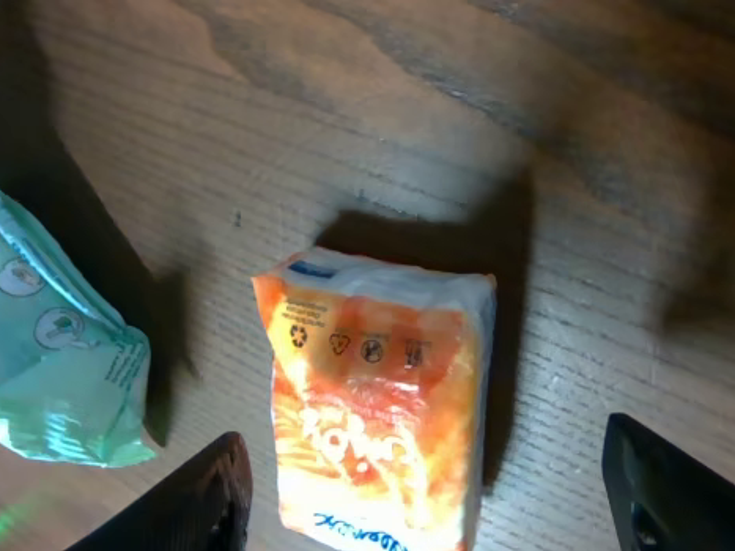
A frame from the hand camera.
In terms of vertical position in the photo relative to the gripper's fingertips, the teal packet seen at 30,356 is further up.
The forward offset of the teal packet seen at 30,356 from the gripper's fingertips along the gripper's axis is 0.045 m.
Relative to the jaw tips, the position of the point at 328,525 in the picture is lower.
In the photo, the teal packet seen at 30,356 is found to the left of the gripper.
